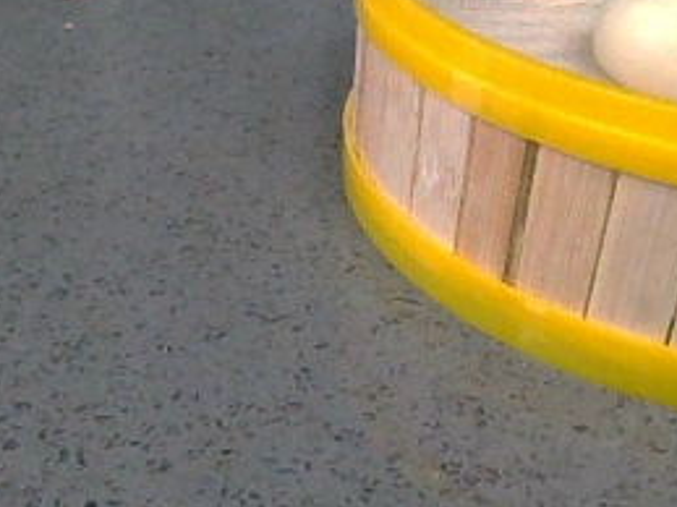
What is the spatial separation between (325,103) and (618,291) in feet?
0.53

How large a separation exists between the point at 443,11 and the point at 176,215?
0.11 m

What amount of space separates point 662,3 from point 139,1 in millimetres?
225

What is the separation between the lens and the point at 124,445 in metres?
0.21

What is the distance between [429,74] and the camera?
23.5 centimetres

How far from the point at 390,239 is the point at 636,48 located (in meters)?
0.09

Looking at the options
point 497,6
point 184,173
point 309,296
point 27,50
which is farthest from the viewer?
point 27,50

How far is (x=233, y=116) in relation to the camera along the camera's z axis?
13.55 inches

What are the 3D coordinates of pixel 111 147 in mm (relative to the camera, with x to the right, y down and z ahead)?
(-70, -32, 319)

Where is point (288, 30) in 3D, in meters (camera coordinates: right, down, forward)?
(-0.020, -0.089, 0.414)

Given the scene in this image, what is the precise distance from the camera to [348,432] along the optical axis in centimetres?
21.8

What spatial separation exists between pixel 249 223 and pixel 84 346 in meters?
0.07

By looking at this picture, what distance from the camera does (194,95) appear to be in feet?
1.17

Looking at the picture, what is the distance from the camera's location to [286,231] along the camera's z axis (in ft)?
0.93

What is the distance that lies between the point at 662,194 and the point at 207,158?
152mm

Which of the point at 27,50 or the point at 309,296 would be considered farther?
the point at 27,50

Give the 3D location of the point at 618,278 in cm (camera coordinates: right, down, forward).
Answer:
(5.9, 0.5, 22.1)

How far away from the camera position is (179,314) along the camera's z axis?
248 mm

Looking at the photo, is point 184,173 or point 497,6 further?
point 497,6

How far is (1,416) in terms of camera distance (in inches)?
8.44

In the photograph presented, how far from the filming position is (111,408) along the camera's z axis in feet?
0.72

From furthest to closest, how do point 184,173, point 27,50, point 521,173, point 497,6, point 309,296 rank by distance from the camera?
point 27,50 → point 497,6 → point 184,173 → point 309,296 → point 521,173
